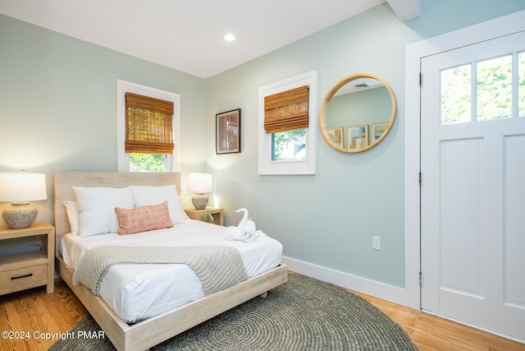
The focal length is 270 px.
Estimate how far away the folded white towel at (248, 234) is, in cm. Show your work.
Edge pixels: (240, 235), (256, 235)
Physical size ≈ 14.1 cm
Apparent size = 256 - 240 = 16 px
Depth = focal length * physical size / apparent size = 270 * 14.1 / 16 = 237.9 cm
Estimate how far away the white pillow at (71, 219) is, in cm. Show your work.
Edge pixels: (68, 200), (78, 234)
Physical size ≈ 35.1 cm
Apparent size = sqrt((78 - 68)^2 + (234 - 200)^2) = 35 px
Depth = focal length * physical size / apparent size = 270 * 35.1 / 35 = 270.8 cm
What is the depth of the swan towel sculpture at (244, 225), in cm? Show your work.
Edge pixels: (225, 232), (262, 232)
Physical size ≈ 31.2 cm
Apparent size = 262 - 225 = 37 px
Depth = focal length * physical size / apparent size = 270 * 31.2 / 37 = 227.7 cm
